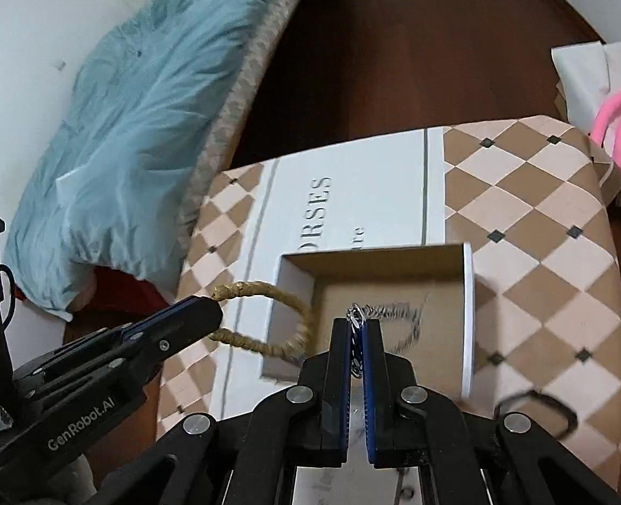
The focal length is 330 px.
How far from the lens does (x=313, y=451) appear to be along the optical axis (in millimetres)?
67

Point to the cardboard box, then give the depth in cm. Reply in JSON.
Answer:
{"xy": [467, 308], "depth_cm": 21.8}

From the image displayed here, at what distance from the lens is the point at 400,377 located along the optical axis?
88 millimetres

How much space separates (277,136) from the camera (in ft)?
4.193

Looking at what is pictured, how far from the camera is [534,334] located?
240 mm

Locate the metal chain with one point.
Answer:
(390, 316)

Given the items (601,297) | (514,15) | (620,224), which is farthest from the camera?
(514,15)

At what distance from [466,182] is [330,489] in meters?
0.358

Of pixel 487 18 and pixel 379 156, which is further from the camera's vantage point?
pixel 487 18

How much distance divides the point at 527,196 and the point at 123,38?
2.207 meters

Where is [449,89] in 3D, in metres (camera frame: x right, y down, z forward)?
(0.459, -0.558, 0.961)

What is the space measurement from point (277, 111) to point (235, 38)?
653 mm

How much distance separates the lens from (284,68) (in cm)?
151.0

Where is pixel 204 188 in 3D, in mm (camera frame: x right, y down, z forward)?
(-213, -125, 629)

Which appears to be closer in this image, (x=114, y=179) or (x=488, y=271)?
(x=488, y=271)

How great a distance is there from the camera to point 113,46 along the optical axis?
1459mm

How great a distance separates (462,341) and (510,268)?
8.4 cm

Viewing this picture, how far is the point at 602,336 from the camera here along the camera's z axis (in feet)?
0.662

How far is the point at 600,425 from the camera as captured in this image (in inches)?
6.80
